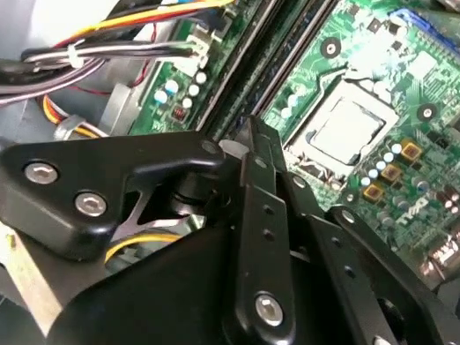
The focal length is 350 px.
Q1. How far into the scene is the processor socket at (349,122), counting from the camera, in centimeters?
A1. 22 centimeters.

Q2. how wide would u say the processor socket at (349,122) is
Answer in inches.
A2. 2 inches.

